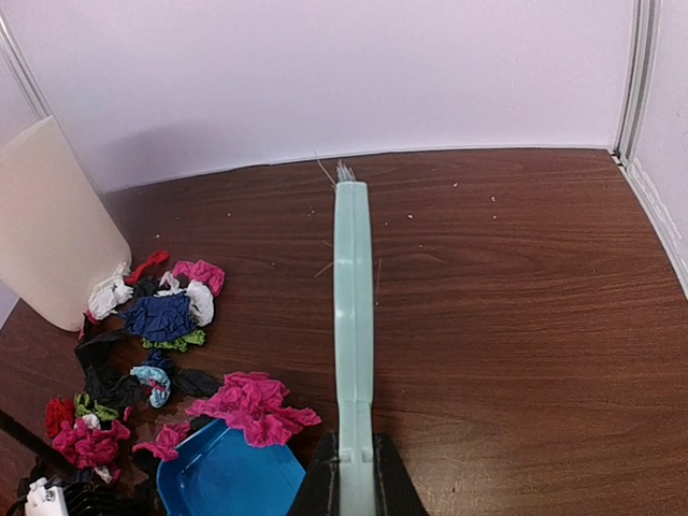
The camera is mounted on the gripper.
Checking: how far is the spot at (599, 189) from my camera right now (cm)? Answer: 41.8 centimetres
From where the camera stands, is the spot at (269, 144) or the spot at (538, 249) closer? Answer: The spot at (538, 249)
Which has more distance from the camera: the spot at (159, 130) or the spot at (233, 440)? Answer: The spot at (159, 130)
